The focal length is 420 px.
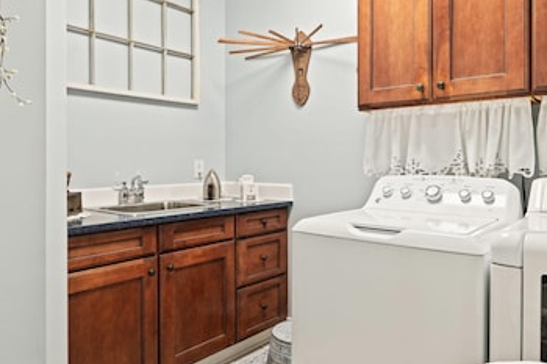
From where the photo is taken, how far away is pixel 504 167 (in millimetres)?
1914

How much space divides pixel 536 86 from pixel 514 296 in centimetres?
86

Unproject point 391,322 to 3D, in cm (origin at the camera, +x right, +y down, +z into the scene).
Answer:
(37, 44, 136)

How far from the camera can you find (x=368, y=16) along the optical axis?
2015mm

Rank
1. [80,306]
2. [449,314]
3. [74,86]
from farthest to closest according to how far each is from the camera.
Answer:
[74,86]
[80,306]
[449,314]

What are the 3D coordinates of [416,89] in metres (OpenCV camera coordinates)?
(0.64, -0.42, 1.87)

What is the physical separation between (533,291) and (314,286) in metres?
0.69

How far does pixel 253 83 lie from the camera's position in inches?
122

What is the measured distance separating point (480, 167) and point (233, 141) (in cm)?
183

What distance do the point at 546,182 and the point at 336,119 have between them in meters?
1.29

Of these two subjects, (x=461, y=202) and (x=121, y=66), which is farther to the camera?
(x=121, y=66)

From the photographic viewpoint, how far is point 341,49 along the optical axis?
2.65 metres

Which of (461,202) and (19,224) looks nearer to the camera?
(19,224)

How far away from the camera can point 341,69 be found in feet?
8.70

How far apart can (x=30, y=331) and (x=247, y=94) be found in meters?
2.22

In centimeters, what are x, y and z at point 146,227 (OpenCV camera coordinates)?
(-61, 21, 204)

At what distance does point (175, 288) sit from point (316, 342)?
918 mm

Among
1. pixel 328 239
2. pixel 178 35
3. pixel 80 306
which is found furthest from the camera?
pixel 178 35

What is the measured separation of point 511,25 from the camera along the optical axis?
5.27 ft

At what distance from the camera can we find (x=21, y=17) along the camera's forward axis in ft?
4.03

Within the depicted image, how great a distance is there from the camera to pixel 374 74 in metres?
2.02

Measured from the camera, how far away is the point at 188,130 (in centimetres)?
307

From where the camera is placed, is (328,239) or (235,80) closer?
(328,239)
